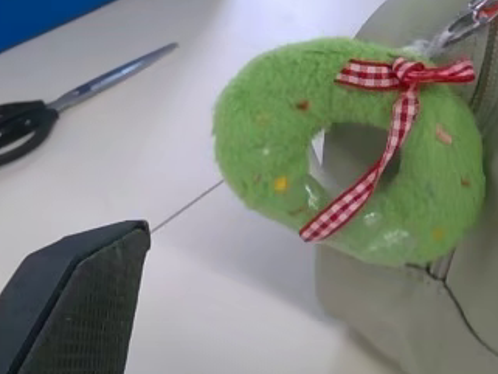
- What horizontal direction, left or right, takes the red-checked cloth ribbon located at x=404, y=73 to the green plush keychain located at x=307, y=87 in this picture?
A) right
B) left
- B
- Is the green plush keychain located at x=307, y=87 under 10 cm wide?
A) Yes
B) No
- A
